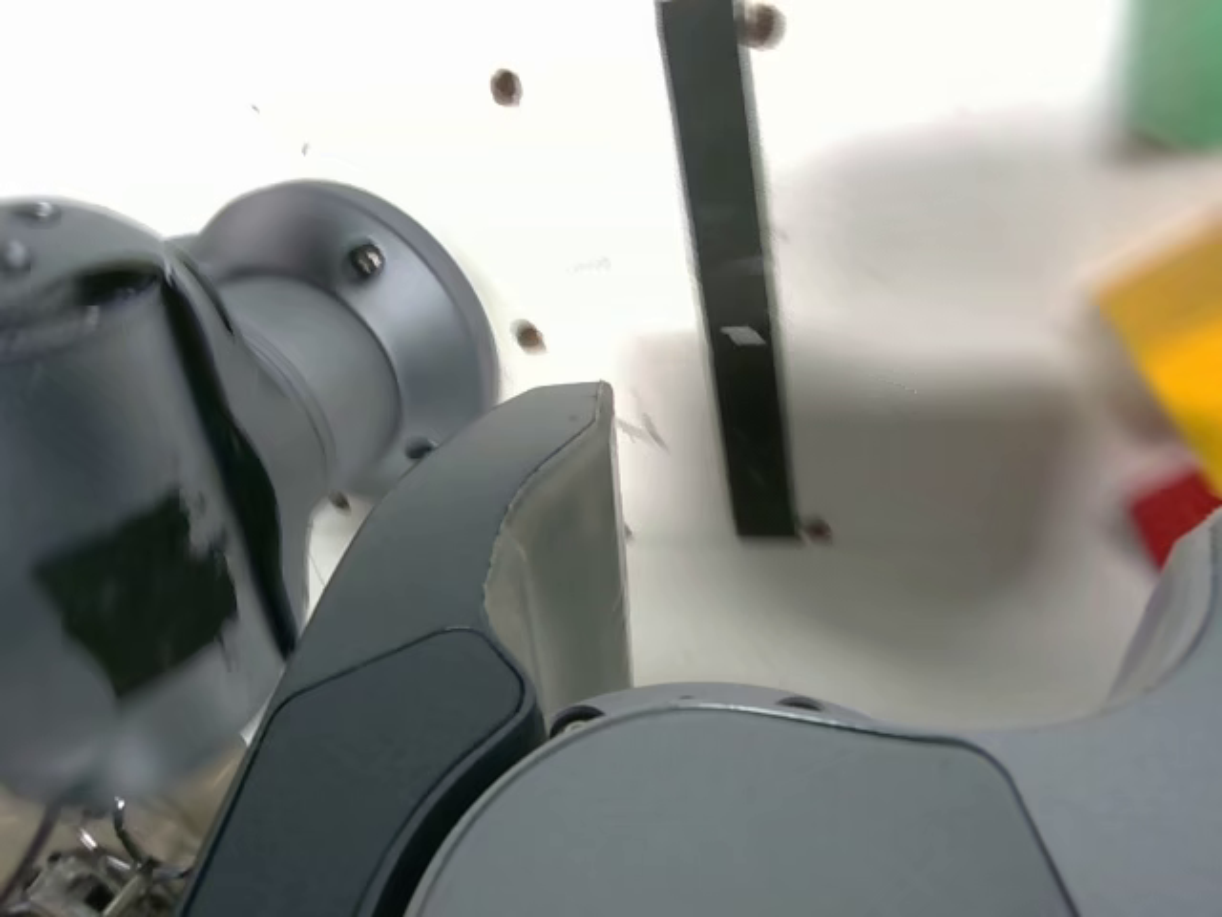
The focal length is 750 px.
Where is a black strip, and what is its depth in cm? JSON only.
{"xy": [736, 287], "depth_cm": 19.5}
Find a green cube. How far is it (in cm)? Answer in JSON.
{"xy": [1175, 67], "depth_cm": 14.6}
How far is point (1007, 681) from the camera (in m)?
0.233
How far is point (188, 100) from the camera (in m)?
0.215
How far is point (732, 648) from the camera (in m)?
0.261
